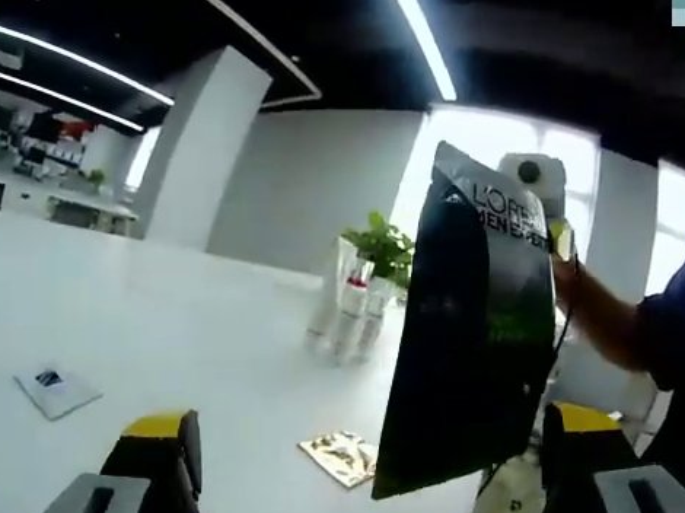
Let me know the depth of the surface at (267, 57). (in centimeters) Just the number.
270.1
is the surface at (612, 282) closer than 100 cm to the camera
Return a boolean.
false
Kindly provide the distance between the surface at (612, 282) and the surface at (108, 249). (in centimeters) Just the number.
295.1
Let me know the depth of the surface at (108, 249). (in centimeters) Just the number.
62.8
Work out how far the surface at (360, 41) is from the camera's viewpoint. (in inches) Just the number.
92.9
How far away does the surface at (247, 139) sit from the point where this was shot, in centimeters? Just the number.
390.0
